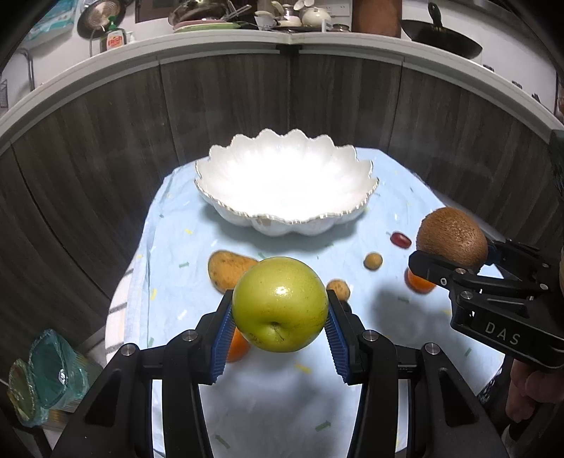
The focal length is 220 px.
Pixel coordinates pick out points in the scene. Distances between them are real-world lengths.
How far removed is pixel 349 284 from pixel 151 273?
9.76 inches

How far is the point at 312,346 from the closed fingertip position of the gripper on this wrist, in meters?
0.097

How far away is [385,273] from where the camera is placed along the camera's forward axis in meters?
0.250

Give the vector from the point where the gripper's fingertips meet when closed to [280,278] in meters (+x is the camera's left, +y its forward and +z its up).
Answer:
(-0.001, -0.040, 0.018)

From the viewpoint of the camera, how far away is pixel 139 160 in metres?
0.423

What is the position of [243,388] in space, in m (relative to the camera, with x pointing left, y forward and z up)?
(0.032, 0.160, -0.133)

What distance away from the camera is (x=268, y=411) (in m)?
0.145

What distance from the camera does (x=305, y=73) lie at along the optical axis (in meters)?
0.552

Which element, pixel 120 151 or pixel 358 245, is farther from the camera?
pixel 120 151

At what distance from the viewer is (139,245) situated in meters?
0.280

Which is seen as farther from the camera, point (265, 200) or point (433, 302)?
point (265, 200)

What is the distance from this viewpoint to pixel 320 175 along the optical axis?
1.302ft

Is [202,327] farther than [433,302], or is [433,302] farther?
[433,302]

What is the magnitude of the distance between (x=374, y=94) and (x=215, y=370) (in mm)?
655

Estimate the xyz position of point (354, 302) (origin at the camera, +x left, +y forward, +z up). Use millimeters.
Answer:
(-83, 225, -70)

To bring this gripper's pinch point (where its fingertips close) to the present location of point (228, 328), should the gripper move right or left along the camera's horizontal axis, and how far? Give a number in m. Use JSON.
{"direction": "left", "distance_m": 0.023}

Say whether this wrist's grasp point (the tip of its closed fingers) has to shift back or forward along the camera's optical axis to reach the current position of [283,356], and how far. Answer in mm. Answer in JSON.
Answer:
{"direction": "forward", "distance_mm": 54}

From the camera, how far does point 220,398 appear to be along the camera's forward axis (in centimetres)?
15.1

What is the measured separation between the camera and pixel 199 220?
317 millimetres

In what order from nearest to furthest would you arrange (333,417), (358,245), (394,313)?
(333,417) < (394,313) < (358,245)

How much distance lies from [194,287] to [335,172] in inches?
12.26

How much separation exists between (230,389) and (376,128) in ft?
2.161

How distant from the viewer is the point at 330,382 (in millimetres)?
162

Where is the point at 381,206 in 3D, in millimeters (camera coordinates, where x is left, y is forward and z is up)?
(-178, 346, 56)

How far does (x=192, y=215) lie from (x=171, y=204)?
0.058 meters

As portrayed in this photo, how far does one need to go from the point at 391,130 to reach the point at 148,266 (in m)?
0.633

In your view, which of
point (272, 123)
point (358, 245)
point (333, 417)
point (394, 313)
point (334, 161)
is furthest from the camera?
point (272, 123)
